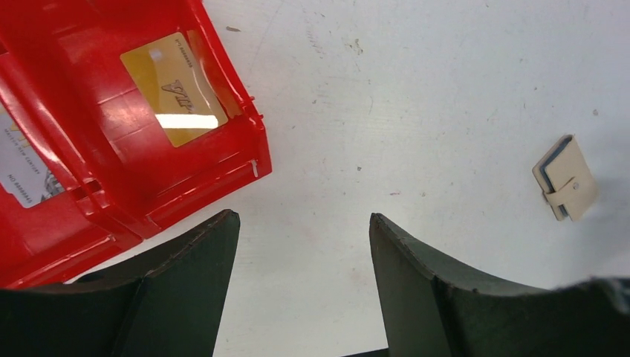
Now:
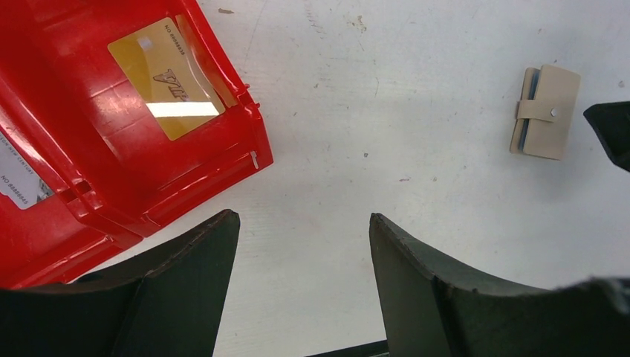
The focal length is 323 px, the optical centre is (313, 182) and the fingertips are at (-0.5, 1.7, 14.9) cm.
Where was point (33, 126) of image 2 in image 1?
[51, 127]
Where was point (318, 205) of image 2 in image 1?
[312, 215]
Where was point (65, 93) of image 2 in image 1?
[76, 98]
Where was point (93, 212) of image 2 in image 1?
[101, 210]
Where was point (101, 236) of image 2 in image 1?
[104, 235]
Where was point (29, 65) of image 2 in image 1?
[46, 70]
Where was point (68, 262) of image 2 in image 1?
[68, 261]
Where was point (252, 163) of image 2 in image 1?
[252, 172]
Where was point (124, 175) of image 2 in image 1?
[129, 177]
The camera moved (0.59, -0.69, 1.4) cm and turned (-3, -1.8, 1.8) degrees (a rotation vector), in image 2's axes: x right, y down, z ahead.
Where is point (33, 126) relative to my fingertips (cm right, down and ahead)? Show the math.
Same point in image 1: (51, 127)
Lens distortion: small
Without the rotation = (51, 127) rotated by (3, 1.8, -1.8) degrees = (63, 119)
Shift in x = 63 - 33 = 30 px
Pixels from centre = 63 - 313 = -250 px
Depth = (focal length * move right - pixels from centre * move ahead) / shift = (323 * 0.59 - (-250) * 1.4) / 30 = (190.57 - (-350)) / 30 = 540.57 / 30 = 18.0 cm
Right of the camera: about -15.8 cm
Down from the camera: about -3.2 cm
From the fingertips = (right, down, depth) - fingertips = (-15.8, -3.2, 18.0) - (-0.5, 1.7, 14.9) = (-15.3, -4.9, 3.1) cm
Would closing now pinch that exact spot? no
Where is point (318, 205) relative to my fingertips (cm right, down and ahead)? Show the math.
Same point in image 1: (312, 215)
Lens distortion: small
Without the rotation = (312, 215) rotated by (3, 1.8, -1.8) degrees = (323, 198)
Shift in y = 198 - 205 = -7 px, too small to triangulate
Estimated depth: about 32.9 cm
Right of the camera = (x - centre x) * depth / focal length = (318 - 313) * 32.9 / 323 = 0.5 cm
Down from the camera = (y - centre y) * depth / focal length = (205 - 182) * 32.9 / 323 = 2.3 cm
From the fingertips = (right, down, depth) - fingertips = (0.5, 2.3, 32.9) - (-0.5, 1.7, 14.9) = (1.0, 0.6, 18.0) cm
Would closing now pinch that exact spot? no
